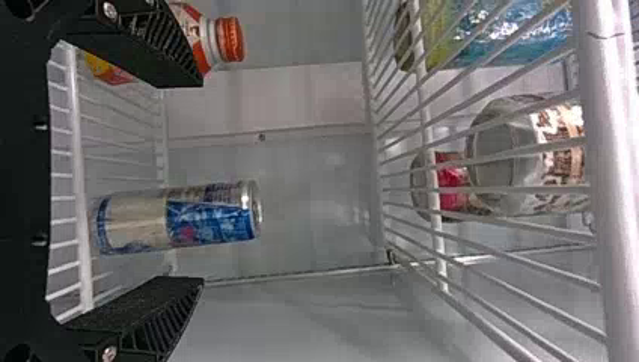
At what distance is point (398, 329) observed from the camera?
0.774ft

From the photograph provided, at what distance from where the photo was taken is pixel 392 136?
0.431m

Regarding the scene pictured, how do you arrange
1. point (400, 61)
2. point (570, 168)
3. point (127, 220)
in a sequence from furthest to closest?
point (400, 61) > point (127, 220) > point (570, 168)

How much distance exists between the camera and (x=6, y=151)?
2.69 inches

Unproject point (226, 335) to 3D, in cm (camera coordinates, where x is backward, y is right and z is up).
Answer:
(-25.3, -7.6, -12.1)

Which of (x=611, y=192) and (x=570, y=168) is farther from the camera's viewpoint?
(x=570, y=168)

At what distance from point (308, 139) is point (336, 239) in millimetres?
137

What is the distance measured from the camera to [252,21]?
0.442 m

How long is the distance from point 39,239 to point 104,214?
217 millimetres

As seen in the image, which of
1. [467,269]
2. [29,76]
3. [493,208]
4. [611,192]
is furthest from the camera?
[467,269]

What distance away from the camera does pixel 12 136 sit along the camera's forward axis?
69 mm

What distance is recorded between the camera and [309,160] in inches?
17.12

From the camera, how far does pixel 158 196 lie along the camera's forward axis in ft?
0.886

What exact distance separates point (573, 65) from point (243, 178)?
0.474 metres

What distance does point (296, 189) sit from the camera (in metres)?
0.433

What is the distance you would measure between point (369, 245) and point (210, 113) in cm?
27.2

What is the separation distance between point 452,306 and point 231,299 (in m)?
0.219

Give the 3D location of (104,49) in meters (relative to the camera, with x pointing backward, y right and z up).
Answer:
(-0.128, -0.087, 0.051)

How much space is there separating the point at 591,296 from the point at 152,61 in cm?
35.1

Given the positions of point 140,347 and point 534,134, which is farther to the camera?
point 534,134

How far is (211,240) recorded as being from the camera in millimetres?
271

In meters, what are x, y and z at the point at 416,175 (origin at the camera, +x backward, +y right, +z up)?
(-0.301, 0.084, 0.003)

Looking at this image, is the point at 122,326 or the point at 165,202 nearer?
the point at 122,326
